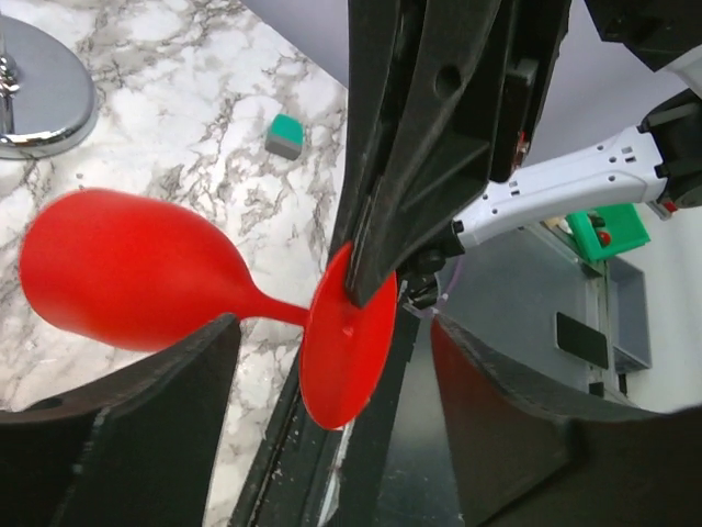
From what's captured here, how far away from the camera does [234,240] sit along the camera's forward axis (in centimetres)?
47.8

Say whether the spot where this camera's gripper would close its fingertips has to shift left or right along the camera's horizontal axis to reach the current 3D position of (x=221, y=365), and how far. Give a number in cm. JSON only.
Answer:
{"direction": "left", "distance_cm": 3.3}

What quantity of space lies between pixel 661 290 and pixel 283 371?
101.75 inches

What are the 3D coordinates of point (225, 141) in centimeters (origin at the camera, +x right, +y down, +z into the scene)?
(-15.6, -15.4, 51.7)

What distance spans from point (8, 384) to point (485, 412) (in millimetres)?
385

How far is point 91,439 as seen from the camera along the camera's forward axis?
65mm

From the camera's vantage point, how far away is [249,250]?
0.48 metres

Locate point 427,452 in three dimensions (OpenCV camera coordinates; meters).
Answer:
(0.088, 0.223, 0.520)

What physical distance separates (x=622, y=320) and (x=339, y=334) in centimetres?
266.2

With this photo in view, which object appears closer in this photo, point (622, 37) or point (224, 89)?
point (622, 37)

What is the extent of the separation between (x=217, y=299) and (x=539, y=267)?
2.412ft

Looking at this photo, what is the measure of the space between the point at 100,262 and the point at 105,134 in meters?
0.34

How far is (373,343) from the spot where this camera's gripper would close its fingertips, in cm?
3.7

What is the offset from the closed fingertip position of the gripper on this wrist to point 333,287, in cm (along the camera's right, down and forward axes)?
(-0.1, -1.2, 0.3)

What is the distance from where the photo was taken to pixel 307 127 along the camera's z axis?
0.60m

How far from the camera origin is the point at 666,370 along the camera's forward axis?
2.12 metres

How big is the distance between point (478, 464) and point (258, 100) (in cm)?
56.5

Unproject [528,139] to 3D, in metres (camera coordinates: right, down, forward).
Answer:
(0.070, -0.052, 0.173)

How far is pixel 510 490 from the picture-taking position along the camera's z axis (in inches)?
3.00

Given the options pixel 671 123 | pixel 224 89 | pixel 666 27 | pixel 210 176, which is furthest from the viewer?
pixel 224 89

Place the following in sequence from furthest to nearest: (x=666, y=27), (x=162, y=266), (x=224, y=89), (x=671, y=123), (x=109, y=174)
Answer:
(x=224, y=89) → (x=109, y=174) → (x=671, y=123) → (x=666, y=27) → (x=162, y=266)

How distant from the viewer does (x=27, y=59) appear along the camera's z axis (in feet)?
1.31

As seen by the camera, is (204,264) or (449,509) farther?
(449,509)

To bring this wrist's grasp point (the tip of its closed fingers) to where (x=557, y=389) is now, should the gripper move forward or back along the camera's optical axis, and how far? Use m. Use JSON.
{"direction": "back", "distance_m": 0.066}

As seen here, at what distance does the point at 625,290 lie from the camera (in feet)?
7.99

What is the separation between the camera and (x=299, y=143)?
21.81 inches

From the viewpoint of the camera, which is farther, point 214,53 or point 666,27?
point 214,53
